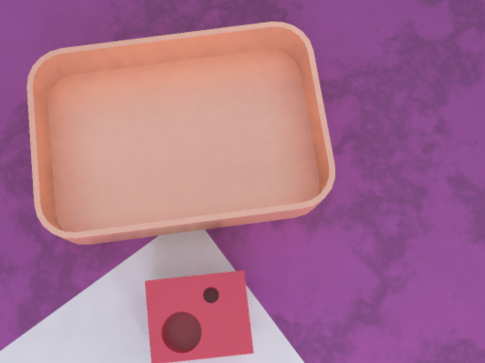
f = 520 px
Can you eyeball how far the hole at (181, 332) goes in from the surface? 2.6 centimeters.
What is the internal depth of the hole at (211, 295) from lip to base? 2.8 centimeters.
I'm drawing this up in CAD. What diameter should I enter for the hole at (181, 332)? 3.6 centimeters.
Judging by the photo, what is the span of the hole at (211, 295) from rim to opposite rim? 1.4 centimeters.
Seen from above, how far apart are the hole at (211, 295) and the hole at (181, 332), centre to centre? 4.1 centimeters.
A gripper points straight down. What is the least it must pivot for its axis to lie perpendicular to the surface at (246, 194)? 0°.
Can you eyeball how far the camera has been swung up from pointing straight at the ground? 14°.
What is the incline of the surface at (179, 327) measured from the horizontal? 0°.
